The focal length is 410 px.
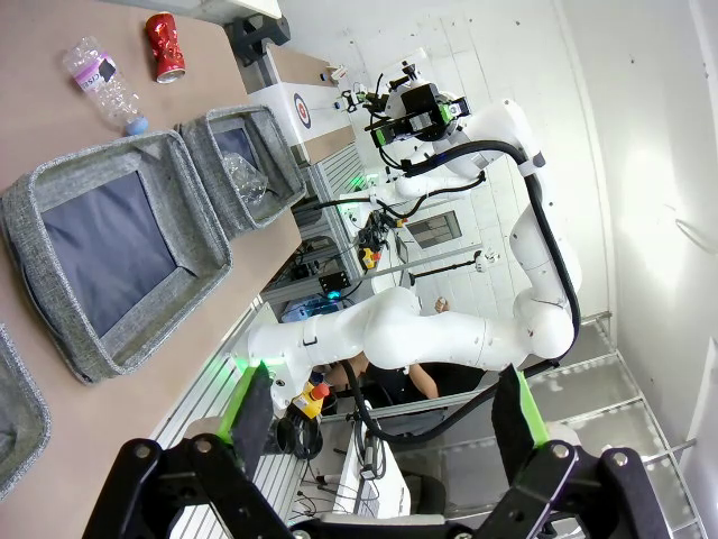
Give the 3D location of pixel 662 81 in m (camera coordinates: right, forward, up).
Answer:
(1.851, 1.827, 1.200)

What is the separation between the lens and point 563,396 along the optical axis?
3085 millimetres

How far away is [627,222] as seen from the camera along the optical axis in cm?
286.8

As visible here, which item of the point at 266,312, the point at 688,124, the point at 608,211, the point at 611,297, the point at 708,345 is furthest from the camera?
the point at 611,297

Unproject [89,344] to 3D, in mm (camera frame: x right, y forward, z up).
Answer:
(-258, 318, -65)

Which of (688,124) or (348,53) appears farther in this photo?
(348,53)

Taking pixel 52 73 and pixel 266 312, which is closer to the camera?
pixel 52 73

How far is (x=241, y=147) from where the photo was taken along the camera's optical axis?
815 mm

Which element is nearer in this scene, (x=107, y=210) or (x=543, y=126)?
(x=107, y=210)

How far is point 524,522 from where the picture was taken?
7.2cm

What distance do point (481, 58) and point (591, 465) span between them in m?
3.396

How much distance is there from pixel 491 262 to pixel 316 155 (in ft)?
6.953

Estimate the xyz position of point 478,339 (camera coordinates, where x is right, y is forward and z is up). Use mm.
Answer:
(223, 767, -126)

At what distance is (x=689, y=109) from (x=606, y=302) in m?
2.373

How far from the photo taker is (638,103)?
218.8 centimetres

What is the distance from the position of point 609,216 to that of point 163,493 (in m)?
3.851

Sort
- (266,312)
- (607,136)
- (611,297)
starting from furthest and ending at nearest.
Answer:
(611,297)
(607,136)
(266,312)

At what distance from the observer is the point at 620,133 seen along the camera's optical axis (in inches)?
101.41

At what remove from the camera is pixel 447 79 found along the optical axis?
2949 millimetres

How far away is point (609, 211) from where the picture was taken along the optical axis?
3142 mm

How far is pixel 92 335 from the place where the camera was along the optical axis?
31.5cm

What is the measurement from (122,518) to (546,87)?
360.2cm

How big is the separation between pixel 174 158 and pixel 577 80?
11.208 feet
